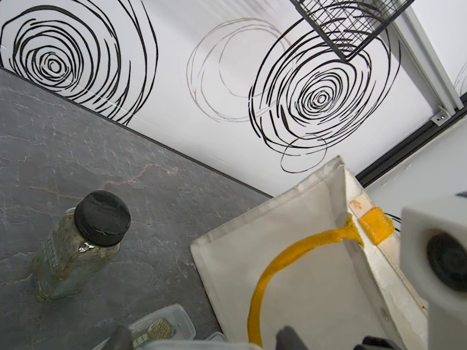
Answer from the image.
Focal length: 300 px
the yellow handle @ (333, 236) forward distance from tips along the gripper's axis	7 inches
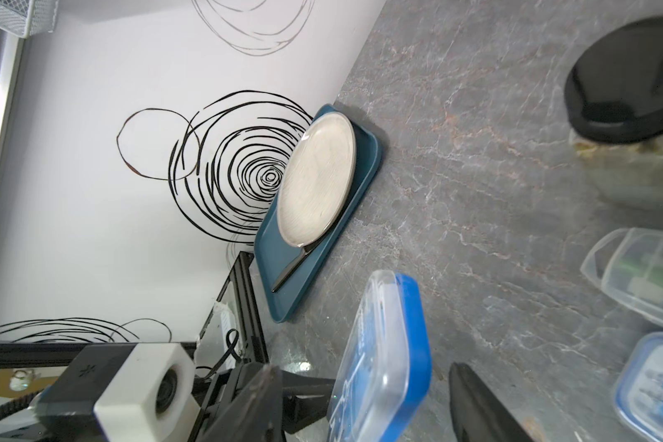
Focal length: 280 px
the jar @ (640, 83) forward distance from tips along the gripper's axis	2 inches
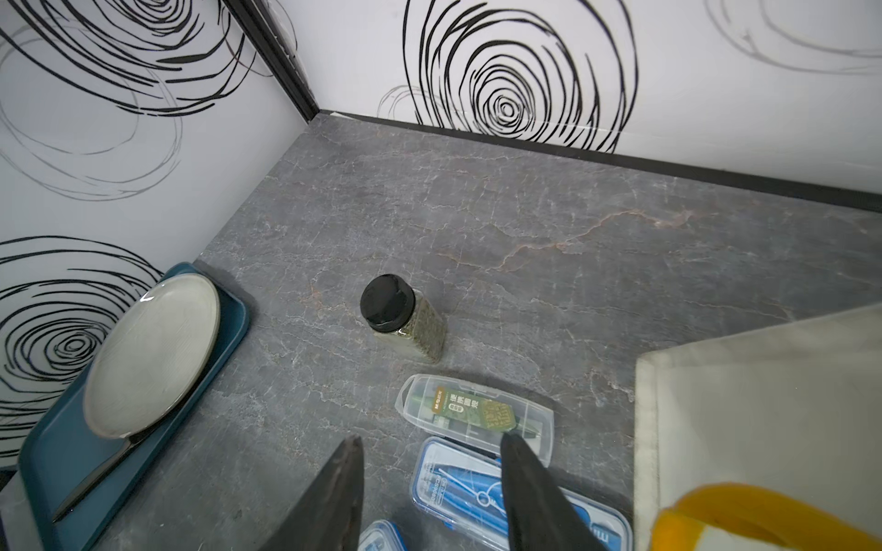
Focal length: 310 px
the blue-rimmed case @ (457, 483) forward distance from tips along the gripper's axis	4 inches
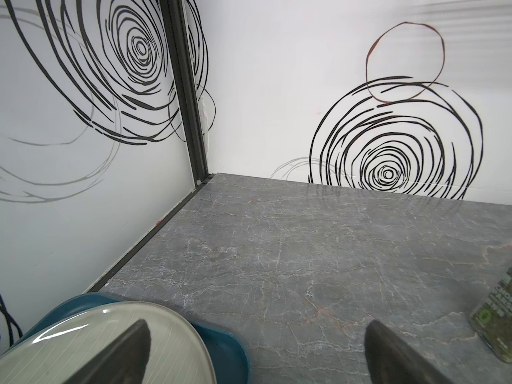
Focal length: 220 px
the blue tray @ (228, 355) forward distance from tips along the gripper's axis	2 inches
